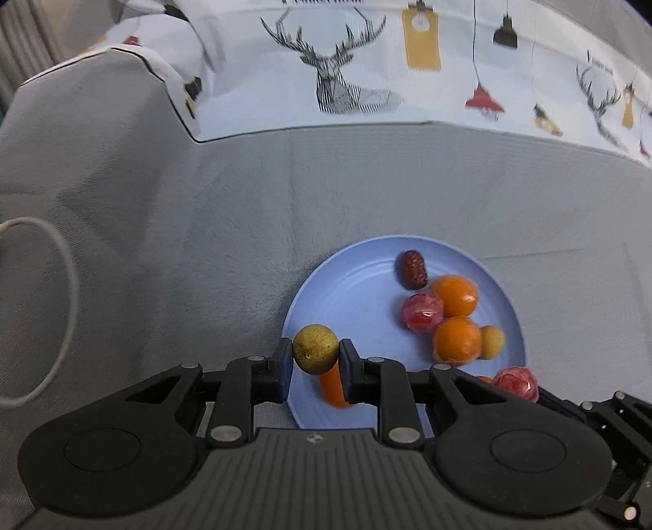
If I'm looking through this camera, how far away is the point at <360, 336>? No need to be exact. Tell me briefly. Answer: The depth is 23 cm.
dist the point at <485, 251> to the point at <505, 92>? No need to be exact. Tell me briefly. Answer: I'd say 34 cm.
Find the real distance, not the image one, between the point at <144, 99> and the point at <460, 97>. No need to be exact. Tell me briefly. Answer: About 44 cm apart.
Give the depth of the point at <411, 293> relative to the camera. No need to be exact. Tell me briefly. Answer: About 24 cm.
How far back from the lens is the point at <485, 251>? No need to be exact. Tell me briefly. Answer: It's 27 cm away.
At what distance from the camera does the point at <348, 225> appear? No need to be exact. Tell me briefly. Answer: I'd estimate 28 cm.
